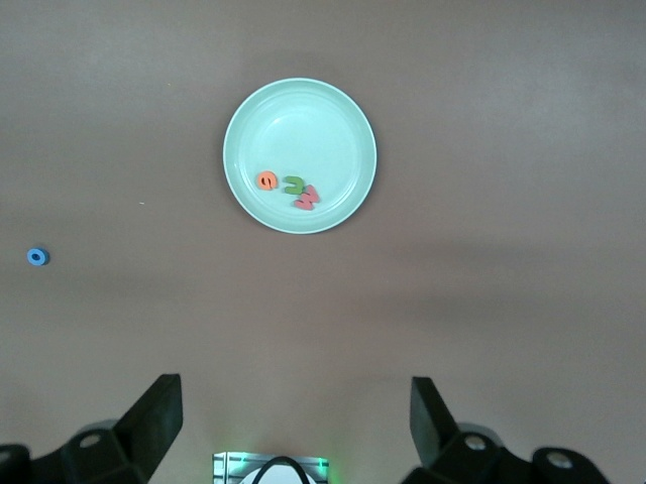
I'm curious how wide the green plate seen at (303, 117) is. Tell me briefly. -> About 20.0 cm.
